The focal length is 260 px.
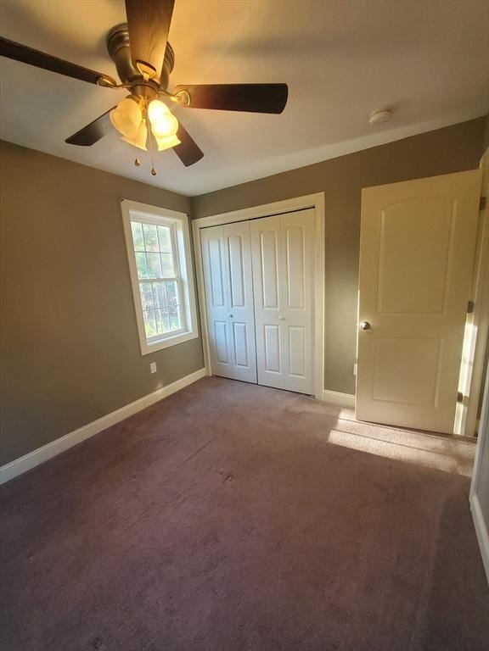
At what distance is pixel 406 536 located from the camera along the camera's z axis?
135 cm

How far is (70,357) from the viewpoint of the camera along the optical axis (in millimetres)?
2215

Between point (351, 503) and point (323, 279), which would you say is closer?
point (351, 503)

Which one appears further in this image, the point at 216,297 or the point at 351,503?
the point at 216,297

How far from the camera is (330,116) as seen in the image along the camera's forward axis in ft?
5.57

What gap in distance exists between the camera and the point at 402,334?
2.13m

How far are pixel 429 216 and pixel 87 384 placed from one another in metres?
3.11

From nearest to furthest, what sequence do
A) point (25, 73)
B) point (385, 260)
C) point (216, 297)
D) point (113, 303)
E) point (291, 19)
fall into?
point (291, 19) < point (25, 73) < point (385, 260) < point (113, 303) < point (216, 297)

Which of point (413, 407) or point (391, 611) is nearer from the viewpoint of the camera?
point (391, 611)

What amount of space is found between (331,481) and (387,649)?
0.79 meters

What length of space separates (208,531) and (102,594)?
0.52m

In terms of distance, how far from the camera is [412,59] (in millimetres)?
1261

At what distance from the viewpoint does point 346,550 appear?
130 cm

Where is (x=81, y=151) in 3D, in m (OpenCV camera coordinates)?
(-1.25, -1.34, 1.98)

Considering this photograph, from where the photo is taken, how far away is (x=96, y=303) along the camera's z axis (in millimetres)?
2377

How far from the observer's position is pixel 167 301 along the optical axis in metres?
3.21

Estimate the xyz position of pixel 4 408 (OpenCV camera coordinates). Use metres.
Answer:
(-1.73, 0.60, 1.87)

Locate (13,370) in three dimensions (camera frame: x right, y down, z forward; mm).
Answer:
(-1700, 328, 1902)

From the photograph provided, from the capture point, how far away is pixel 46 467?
2010 millimetres

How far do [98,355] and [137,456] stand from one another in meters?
0.99

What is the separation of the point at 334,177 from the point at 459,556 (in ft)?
8.90

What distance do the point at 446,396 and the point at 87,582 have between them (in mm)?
2603

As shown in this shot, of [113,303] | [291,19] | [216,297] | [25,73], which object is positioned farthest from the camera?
[216,297]
